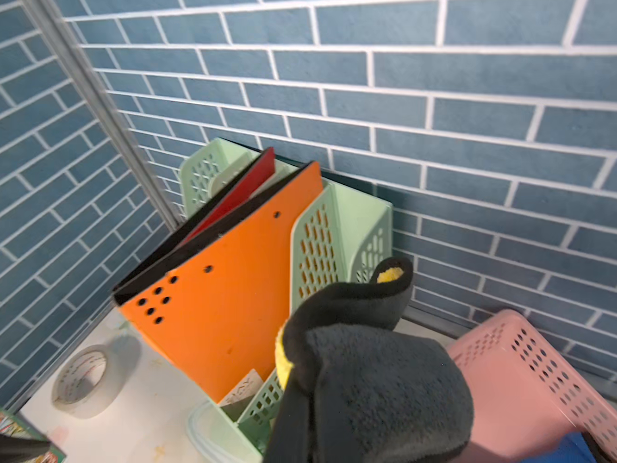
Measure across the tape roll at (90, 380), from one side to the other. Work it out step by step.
Actual span: about 10.8 cm
Edge pixels: (66, 362), (109, 405)
Span in pixels = sqrt((109 - 66)^2 + (405 - 362)^2) = 61 px
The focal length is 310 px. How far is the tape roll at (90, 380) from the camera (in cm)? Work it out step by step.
Distance from the camera = focal length * actual span / span in pixels = 310 * 10.8 / 61 = 54.9 cm
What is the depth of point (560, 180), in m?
0.31
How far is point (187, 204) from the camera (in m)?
0.53
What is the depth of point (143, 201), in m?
0.75
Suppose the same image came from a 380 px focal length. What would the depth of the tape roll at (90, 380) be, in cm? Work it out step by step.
Distance from the camera = focal length * actual span / span in pixels = 380 * 10.8 / 61 = 67.3 cm
